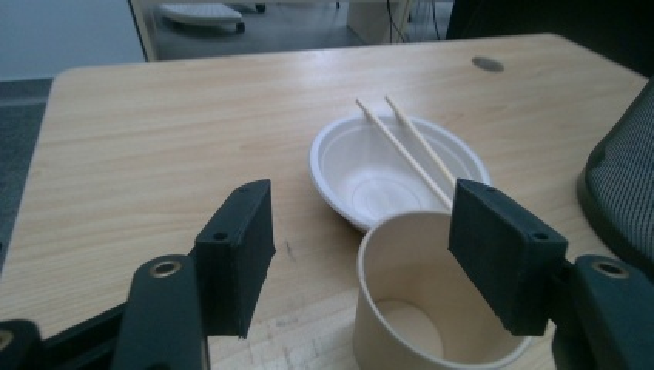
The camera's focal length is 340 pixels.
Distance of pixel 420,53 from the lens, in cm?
50.3cm

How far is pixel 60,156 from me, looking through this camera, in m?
0.276m

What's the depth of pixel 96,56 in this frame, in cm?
126.8cm

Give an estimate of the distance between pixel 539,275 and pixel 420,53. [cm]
49.4cm

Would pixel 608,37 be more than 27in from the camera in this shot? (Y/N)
Y

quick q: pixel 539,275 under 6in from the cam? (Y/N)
Y

